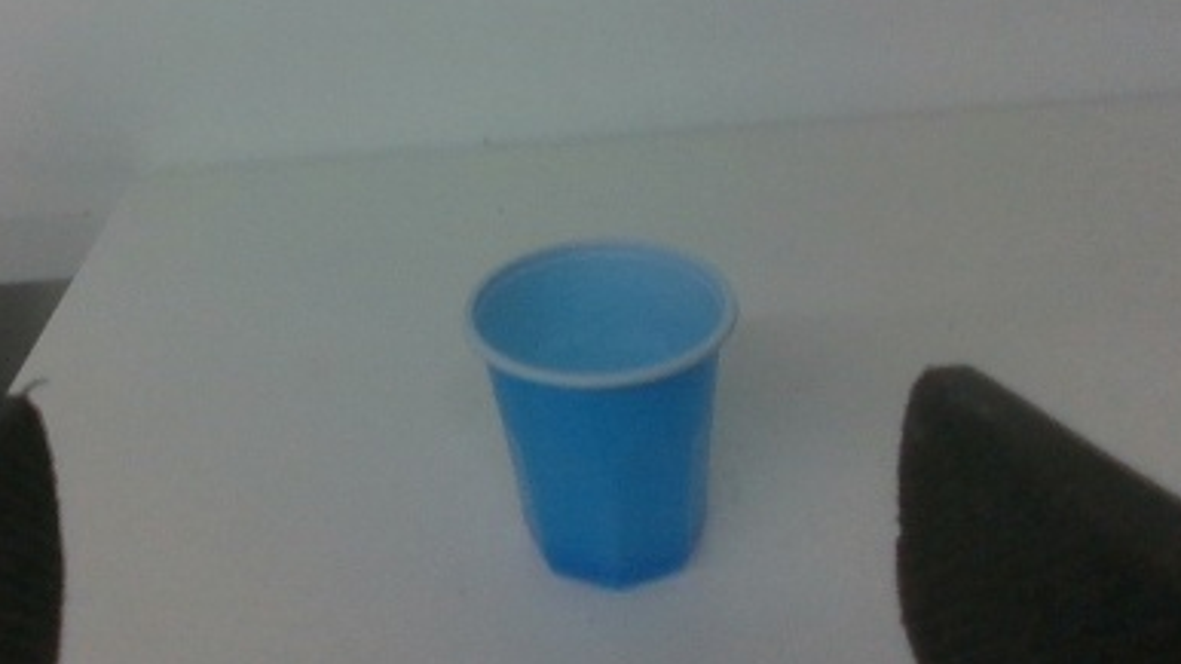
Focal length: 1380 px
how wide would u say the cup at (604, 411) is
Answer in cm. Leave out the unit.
5.4
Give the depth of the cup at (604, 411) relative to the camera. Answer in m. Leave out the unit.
0.339
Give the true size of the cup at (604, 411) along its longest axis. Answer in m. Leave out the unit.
0.091
